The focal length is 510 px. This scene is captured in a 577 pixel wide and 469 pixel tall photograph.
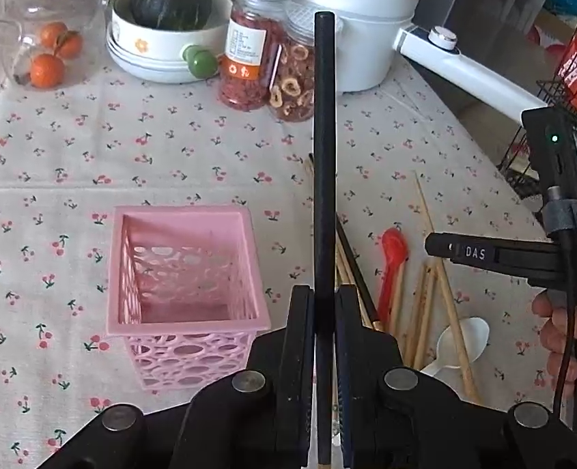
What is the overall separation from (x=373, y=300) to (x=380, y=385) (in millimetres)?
278

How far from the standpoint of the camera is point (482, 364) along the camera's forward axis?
0.32 m

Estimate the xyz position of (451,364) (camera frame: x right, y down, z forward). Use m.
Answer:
(0.127, 0.107, 0.310)

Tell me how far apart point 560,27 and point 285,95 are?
265.1cm

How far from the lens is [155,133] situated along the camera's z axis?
407 millimetres

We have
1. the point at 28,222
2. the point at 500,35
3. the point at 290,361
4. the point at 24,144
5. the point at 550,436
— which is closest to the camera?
the point at 550,436

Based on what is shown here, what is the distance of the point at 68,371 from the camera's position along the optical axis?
251mm

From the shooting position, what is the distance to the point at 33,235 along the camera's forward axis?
0.995 feet

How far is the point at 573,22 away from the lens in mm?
1985

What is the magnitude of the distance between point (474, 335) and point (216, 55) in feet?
1.25

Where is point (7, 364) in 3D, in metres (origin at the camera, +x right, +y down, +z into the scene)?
(-0.199, 0.096, 0.239)

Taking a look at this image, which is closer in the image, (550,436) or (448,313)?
(550,436)

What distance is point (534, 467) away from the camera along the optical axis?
0.05 metres

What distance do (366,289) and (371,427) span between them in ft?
0.91

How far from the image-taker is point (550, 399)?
295 millimetres

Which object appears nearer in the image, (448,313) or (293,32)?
(448,313)

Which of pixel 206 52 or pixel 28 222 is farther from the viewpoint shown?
pixel 206 52

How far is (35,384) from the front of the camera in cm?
23.8

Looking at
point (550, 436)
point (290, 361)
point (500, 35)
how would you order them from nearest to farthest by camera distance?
point (550, 436), point (290, 361), point (500, 35)

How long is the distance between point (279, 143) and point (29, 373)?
1.074 ft

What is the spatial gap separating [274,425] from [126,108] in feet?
1.40

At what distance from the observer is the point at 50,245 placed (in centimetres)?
30.3

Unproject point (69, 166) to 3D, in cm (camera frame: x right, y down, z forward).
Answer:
(-20.7, -5.8, 35.4)
